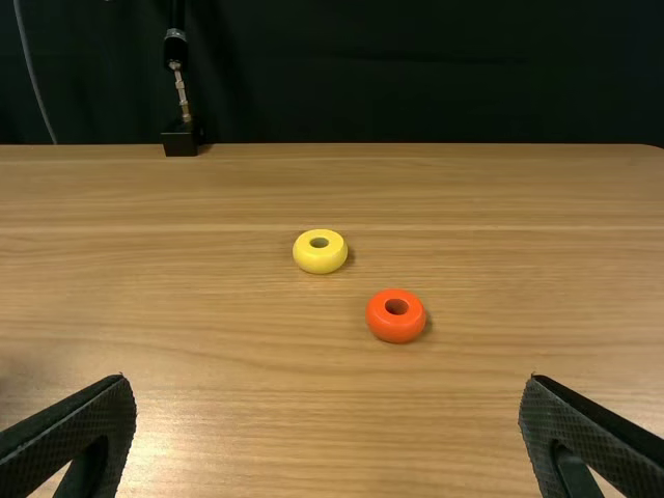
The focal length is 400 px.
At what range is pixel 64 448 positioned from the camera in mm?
71

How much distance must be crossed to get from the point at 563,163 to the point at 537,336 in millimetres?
344

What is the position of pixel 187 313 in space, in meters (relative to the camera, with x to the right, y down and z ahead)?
(-0.110, 0.050, 0.320)

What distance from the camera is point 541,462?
0.280 feet

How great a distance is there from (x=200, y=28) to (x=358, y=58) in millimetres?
255

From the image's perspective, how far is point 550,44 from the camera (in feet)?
1.990

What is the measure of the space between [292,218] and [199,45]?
0.405 m

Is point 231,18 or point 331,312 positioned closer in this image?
point 331,312

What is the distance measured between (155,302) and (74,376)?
0.079 metres

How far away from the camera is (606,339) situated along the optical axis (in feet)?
0.957

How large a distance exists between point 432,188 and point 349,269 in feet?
0.611

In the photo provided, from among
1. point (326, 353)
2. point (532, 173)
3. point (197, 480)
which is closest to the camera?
point (197, 480)

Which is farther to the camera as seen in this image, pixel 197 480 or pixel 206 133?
pixel 206 133

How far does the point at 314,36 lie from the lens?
62.9 centimetres

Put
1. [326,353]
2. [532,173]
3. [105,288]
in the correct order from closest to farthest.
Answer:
[326,353], [105,288], [532,173]

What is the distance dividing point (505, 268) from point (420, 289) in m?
0.086

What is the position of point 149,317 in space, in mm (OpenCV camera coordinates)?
(-138, 53, 316)

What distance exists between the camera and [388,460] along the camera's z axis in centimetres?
22.5

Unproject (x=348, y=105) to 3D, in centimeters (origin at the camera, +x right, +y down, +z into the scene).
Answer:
(3.8, -24.7, 68.2)

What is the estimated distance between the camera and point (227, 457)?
0.227 m

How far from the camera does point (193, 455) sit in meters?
0.228

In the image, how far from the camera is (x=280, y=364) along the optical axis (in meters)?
0.279

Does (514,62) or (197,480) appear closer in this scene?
(197,480)
